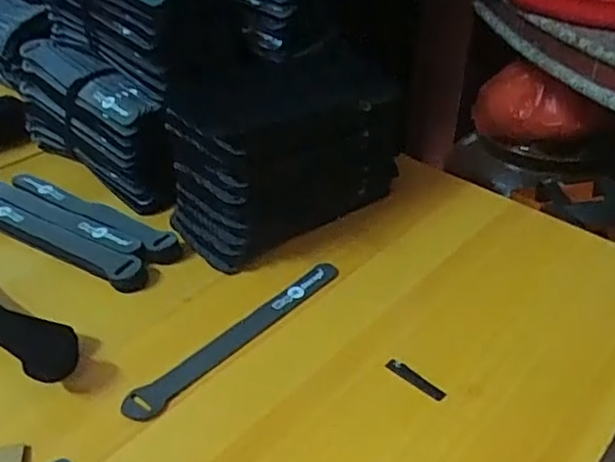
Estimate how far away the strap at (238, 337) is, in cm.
43.9
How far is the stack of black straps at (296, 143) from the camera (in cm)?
52.3
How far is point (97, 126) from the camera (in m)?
0.537
